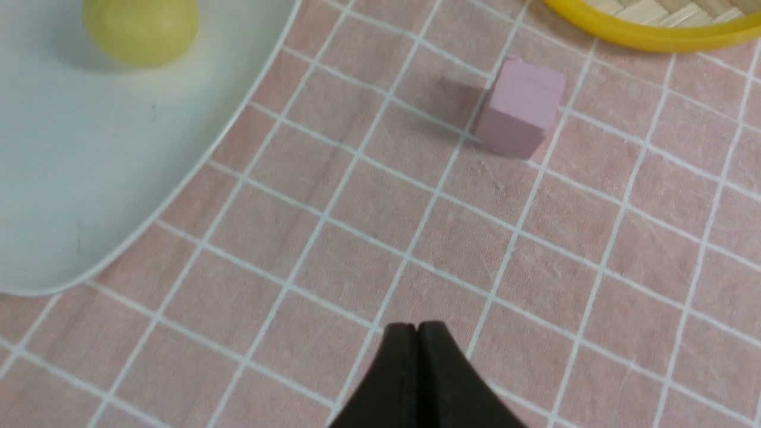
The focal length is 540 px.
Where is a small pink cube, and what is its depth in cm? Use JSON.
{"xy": [521, 107], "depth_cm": 27.5}
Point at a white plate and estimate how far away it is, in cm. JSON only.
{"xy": [89, 178], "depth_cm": 27.7}
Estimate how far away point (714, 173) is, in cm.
31.1
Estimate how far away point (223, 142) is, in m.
0.294
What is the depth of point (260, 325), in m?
0.266
